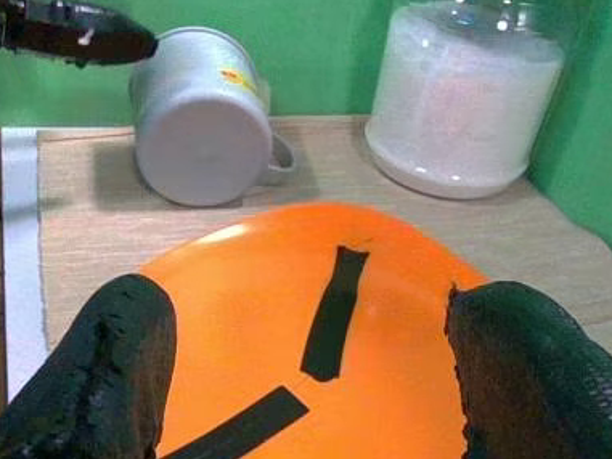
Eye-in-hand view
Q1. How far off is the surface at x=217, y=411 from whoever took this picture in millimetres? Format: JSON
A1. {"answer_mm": 271}

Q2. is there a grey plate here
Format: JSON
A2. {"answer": false}

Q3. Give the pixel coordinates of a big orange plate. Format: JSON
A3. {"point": [349, 440]}

